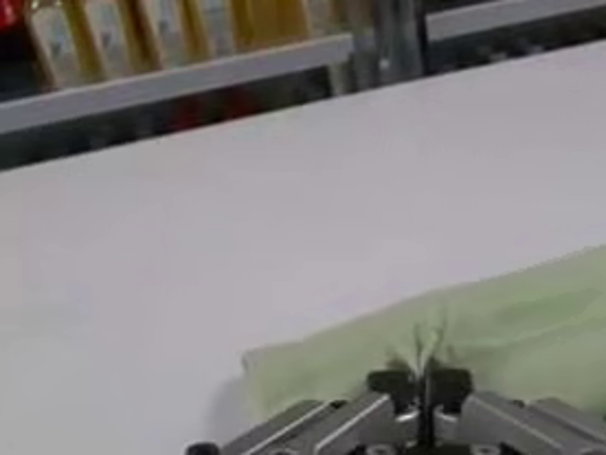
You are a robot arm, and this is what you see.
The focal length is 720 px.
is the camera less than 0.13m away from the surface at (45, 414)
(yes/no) No
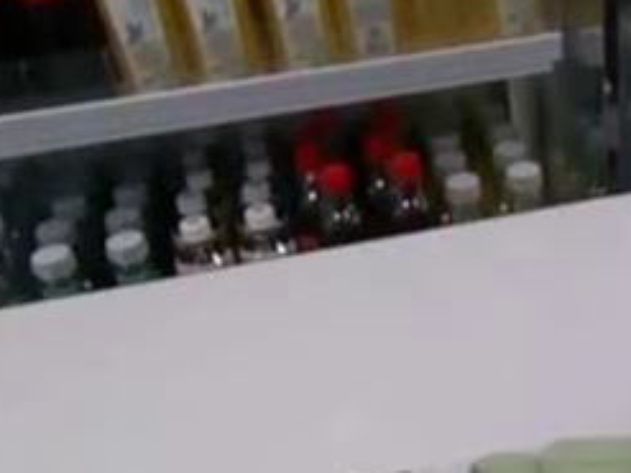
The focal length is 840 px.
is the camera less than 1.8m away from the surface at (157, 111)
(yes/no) Yes
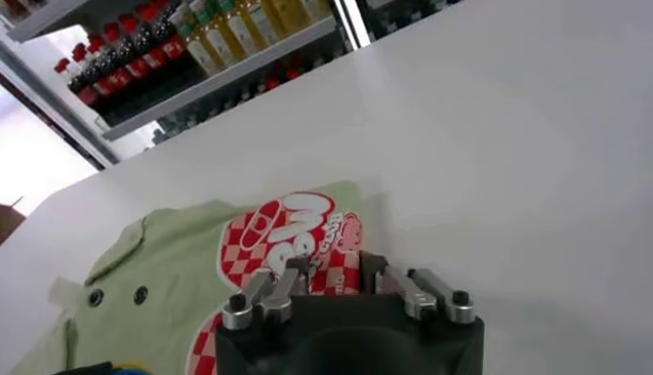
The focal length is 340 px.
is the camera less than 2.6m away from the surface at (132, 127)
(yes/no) Yes
